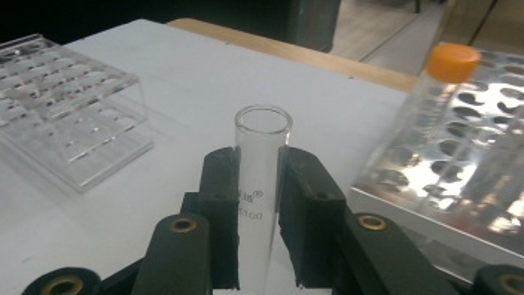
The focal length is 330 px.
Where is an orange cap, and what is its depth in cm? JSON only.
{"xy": [454, 58], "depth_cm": 15.1}
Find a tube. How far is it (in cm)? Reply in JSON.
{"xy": [262, 121], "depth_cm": 9.9}
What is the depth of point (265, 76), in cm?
41.6
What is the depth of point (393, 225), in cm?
7.4
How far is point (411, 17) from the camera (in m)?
2.782
